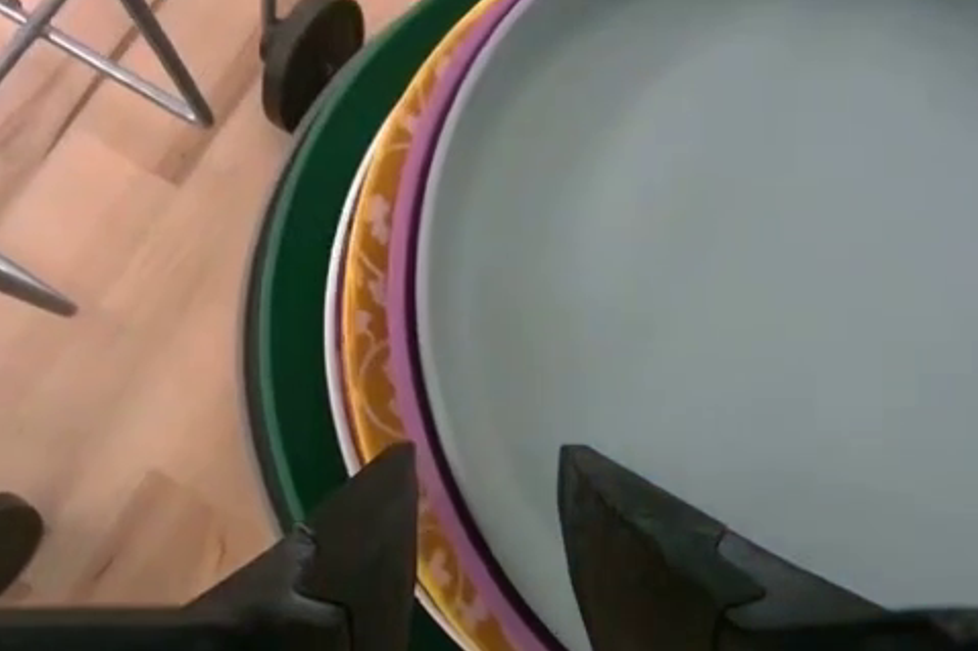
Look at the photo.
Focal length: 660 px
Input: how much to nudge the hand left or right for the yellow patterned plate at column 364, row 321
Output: From here, 24 millimeters to the left.
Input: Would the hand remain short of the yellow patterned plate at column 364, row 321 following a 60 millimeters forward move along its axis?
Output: no
